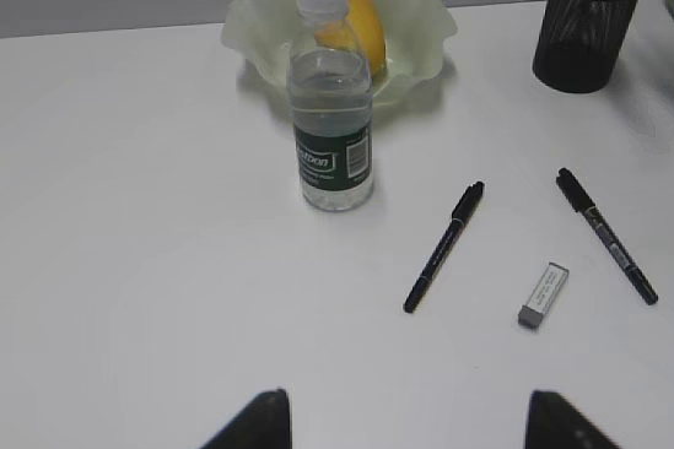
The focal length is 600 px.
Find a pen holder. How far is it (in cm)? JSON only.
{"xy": [582, 33], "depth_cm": 54.7}
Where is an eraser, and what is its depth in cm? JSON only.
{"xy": [533, 312], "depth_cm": 41.7}
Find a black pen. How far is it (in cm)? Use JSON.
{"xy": [577, 195], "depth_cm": 49.2}
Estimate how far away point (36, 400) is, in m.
0.374
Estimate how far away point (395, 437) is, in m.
0.367
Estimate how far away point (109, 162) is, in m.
0.507
